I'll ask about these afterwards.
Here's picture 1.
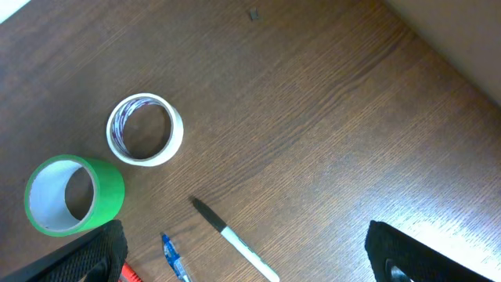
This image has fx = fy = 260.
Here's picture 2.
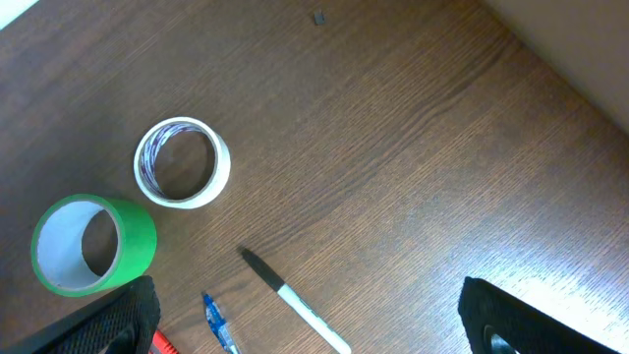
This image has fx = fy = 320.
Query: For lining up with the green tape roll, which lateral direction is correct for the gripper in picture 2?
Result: left
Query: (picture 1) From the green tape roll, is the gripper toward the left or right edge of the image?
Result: right
